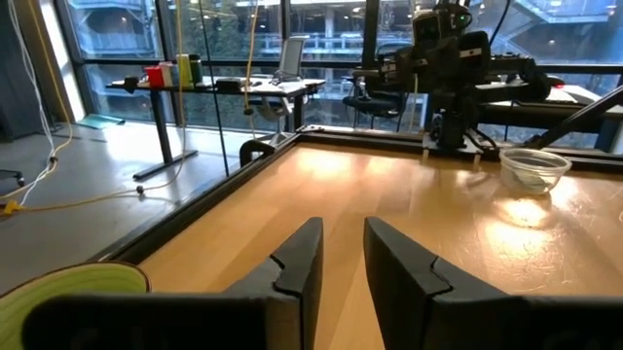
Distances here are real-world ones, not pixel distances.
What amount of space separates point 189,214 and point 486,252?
40.2 centimetres

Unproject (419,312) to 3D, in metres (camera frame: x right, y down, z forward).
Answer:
(0.024, 0.030, 0.071)

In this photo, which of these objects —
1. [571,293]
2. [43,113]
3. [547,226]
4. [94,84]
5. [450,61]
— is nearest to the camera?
[571,293]

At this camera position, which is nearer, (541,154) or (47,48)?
(541,154)

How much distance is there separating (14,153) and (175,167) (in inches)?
69.17

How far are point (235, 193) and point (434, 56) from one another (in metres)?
0.409

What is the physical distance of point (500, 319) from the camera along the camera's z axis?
4.5cm

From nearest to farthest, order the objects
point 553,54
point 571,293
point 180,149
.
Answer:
point 571,293 < point 553,54 < point 180,149

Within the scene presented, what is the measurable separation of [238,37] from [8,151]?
2643 mm

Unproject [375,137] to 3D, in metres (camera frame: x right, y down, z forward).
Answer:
(0.154, -0.103, 0.799)

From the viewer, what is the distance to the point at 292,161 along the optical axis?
0.683 m

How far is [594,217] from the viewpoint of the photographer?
463 mm

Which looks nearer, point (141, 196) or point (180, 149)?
point (141, 196)

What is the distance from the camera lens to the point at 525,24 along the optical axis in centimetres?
259.6

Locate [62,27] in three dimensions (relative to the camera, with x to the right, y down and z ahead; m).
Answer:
(-3.011, -1.802, 3.730)

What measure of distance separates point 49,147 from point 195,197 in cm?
390.4

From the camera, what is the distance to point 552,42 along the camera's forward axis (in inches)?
101.93

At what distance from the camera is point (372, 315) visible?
296mm

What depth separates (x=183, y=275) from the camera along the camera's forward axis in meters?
0.348

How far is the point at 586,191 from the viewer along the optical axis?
547 mm

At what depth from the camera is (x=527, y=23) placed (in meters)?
2.589

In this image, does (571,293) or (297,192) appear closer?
(571,293)

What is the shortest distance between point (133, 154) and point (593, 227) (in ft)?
11.778
